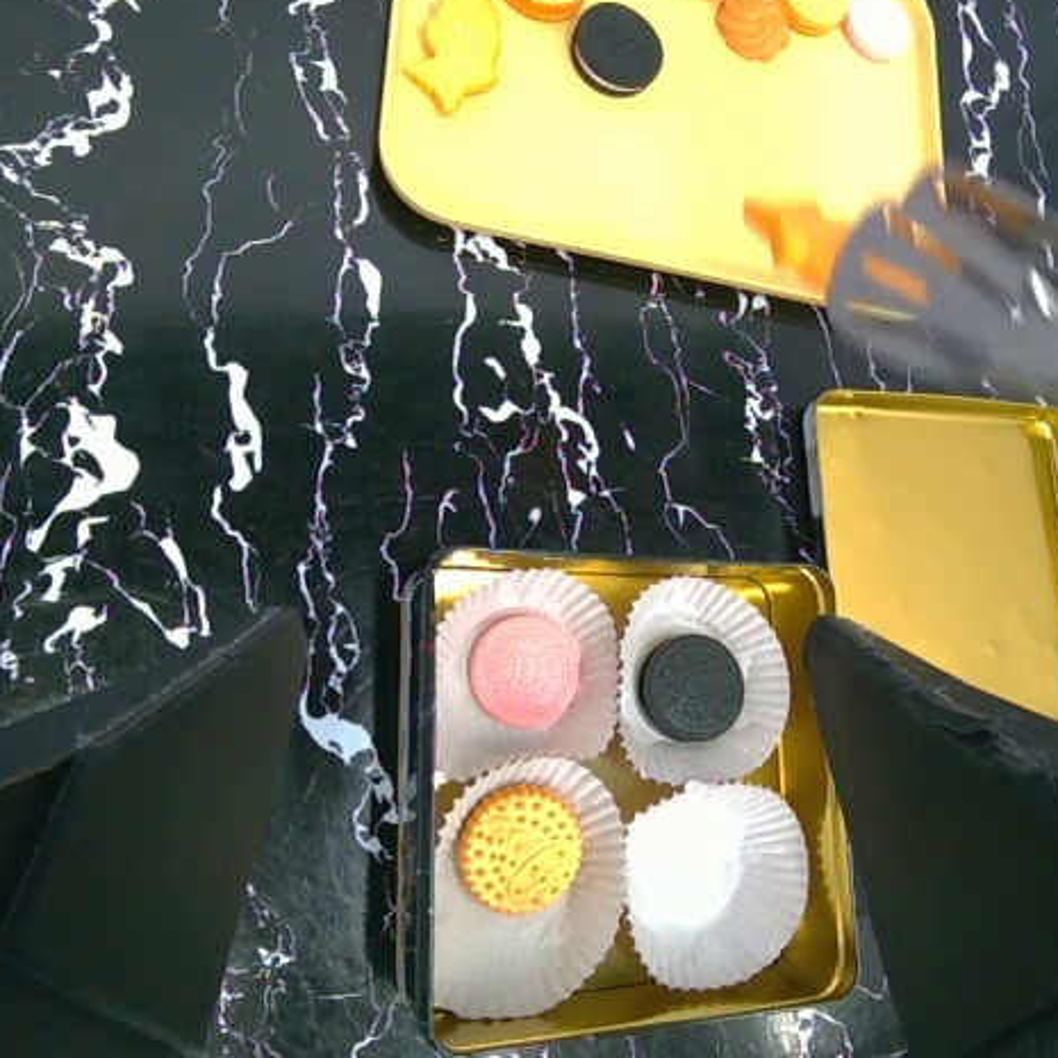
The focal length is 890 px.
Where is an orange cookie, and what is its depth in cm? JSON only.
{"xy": [519, 852], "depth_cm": 33.8}
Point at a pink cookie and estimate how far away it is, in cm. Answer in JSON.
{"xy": [524, 670], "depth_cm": 35.7}
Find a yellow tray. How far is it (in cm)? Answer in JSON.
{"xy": [640, 180], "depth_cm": 43.5}
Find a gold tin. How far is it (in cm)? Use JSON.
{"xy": [620, 999], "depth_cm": 33.4}
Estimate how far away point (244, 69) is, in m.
0.381
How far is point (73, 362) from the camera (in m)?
0.336
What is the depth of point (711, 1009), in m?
0.335
